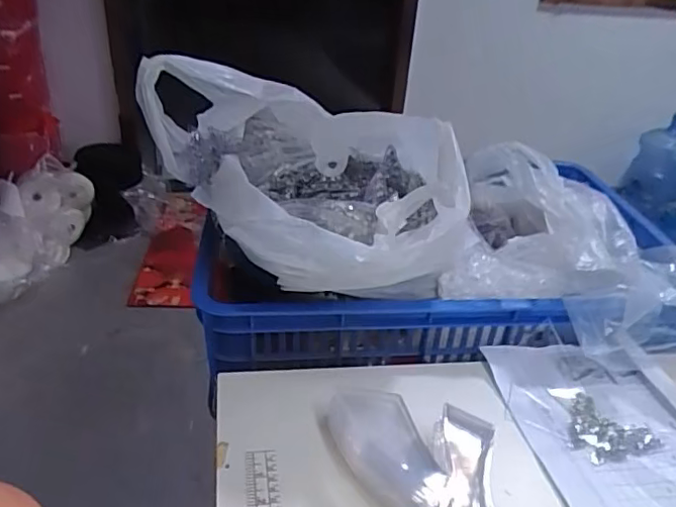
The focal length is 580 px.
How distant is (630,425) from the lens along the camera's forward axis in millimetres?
553

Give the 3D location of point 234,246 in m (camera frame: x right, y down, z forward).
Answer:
(-0.105, -0.007, 0.590)

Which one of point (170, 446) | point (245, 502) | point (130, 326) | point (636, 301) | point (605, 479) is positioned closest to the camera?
point (245, 502)

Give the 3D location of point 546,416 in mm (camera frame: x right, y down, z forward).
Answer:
(198, 155, 553)

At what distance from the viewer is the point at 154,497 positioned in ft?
4.406

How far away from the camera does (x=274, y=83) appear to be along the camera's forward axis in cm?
73.4

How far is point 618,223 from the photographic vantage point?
75.0cm

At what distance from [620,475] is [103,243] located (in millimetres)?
2001

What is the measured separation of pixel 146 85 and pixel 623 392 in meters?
0.605

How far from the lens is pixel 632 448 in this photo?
20.79 inches

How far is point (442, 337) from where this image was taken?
0.650m

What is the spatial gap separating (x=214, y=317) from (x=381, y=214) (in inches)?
7.91

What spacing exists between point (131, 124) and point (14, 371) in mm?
1019

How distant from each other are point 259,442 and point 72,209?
5.687ft

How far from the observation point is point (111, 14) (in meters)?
2.007

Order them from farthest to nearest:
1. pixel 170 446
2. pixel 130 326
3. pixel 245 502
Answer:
pixel 130 326 → pixel 170 446 → pixel 245 502

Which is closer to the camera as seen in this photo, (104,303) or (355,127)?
(355,127)

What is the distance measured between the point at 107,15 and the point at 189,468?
154.3 centimetres

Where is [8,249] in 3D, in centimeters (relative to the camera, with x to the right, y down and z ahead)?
(-102.9, -1.1, 180.4)

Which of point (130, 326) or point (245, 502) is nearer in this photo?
point (245, 502)

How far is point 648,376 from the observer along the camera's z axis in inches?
22.91

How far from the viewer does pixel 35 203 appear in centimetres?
191.3

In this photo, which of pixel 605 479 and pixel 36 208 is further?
pixel 36 208
